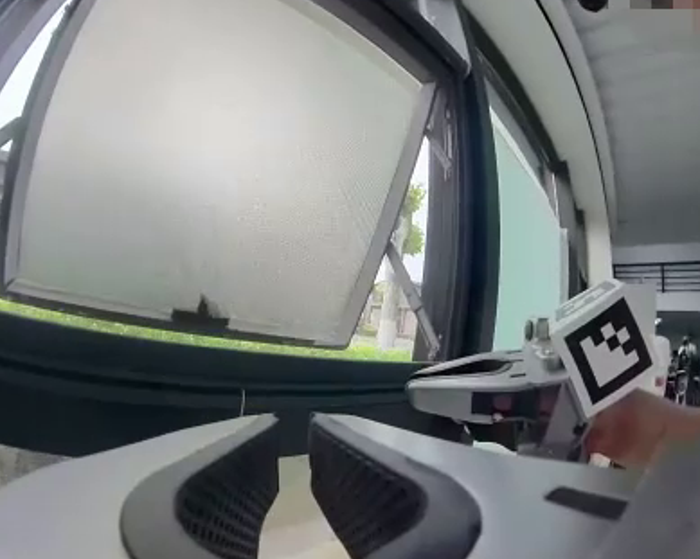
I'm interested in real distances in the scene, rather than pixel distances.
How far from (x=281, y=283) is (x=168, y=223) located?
0.911 feet

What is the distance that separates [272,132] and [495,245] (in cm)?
52.2

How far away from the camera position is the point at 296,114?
0.516 m

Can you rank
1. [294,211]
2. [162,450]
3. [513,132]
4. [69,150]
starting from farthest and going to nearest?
[513,132] → [294,211] → [69,150] → [162,450]

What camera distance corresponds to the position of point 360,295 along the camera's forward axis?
2.386ft

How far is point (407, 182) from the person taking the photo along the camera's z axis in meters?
0.691

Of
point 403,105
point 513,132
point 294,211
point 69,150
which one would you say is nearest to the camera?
point 69,150

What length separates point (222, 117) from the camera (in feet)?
1.421

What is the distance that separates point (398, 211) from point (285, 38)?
0.477 meters

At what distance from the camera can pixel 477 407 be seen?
0.190 meters

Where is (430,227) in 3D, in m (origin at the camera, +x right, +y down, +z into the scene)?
(0.195, -0.124, 0.652)

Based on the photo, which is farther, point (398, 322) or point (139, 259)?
point (398, 322)

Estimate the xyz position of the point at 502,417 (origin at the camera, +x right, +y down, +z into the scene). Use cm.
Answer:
(11.8, 10.1, 18.5)

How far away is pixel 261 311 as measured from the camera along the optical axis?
594mm

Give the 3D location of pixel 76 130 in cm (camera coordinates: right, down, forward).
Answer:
(-45.2, -27.0, 28.6)

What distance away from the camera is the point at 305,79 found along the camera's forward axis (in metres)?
0.502

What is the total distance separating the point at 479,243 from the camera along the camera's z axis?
0.557m

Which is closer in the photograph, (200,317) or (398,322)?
(200,317)

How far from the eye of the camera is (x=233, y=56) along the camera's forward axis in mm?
405

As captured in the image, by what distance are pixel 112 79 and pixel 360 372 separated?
25.04 inches

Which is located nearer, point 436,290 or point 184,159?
point 184,159

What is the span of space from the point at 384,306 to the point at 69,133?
0.773 metres

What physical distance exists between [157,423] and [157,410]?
15mm
